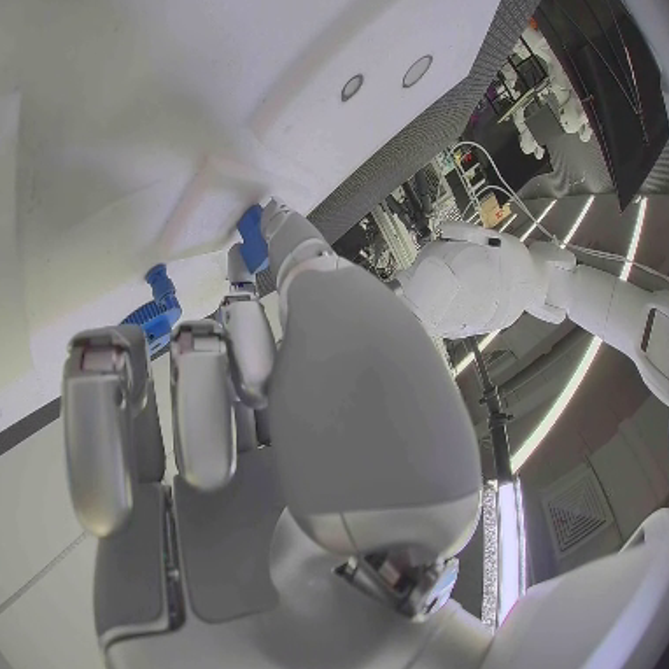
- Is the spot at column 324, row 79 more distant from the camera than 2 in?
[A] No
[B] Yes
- B
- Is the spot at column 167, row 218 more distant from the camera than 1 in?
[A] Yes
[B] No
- A
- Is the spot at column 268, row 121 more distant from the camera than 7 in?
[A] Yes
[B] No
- B
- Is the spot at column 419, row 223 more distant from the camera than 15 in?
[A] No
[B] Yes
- B
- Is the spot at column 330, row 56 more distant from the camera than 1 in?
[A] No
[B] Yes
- B
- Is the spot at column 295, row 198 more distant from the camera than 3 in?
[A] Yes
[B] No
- A
